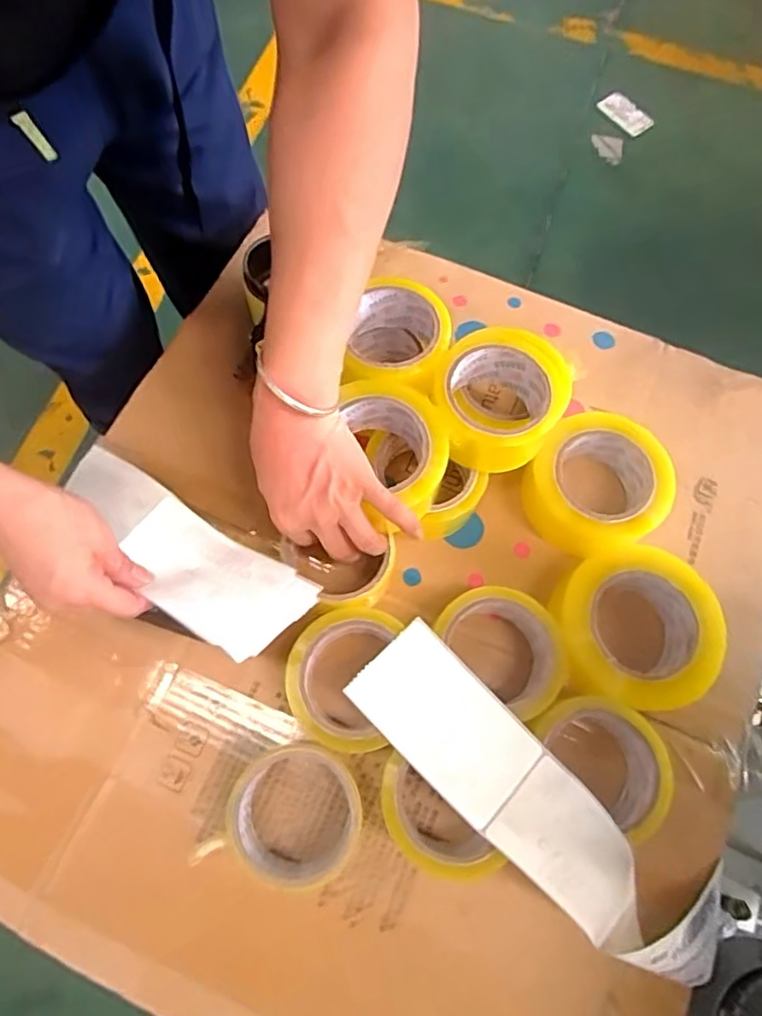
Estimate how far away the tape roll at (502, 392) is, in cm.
49.6
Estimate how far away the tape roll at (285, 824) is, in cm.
43.6
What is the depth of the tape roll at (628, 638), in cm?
48.1
